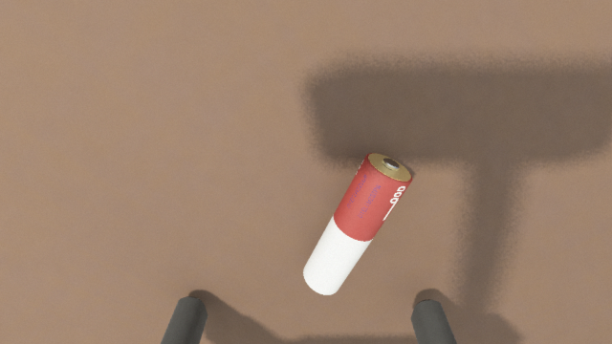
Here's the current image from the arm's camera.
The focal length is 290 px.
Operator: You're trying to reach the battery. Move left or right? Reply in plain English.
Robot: Right for the battery.
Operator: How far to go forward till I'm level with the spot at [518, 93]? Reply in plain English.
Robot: 0.9 centimeters from the fingertips.
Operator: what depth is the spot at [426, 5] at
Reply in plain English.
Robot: The spot at [426, 5] sits about 6.6 centimeters away.
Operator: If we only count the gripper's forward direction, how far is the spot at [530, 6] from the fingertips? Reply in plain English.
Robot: Around 0.9 centimeters to go.
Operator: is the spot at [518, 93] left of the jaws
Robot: no
